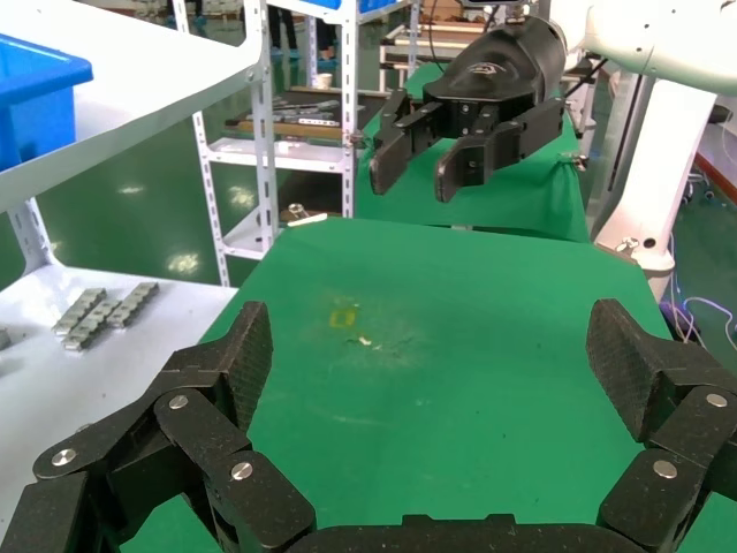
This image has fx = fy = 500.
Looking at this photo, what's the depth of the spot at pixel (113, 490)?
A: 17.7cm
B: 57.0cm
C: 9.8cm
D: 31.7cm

C

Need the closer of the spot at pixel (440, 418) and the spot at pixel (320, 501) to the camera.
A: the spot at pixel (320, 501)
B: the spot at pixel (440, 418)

A

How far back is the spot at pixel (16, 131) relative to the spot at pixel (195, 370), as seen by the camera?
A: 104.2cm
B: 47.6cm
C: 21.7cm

C

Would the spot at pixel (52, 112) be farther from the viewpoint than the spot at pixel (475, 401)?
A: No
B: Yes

A

